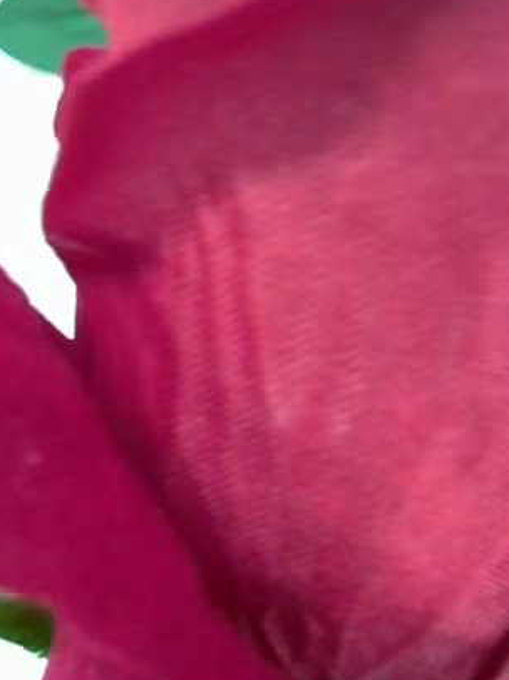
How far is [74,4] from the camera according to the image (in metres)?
0.296

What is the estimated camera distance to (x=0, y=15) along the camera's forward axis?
0.303m

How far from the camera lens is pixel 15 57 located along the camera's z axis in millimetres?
302

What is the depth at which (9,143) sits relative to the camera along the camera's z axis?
0.981 ft

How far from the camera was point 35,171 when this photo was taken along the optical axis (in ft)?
0.972

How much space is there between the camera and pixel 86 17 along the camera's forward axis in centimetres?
29.6
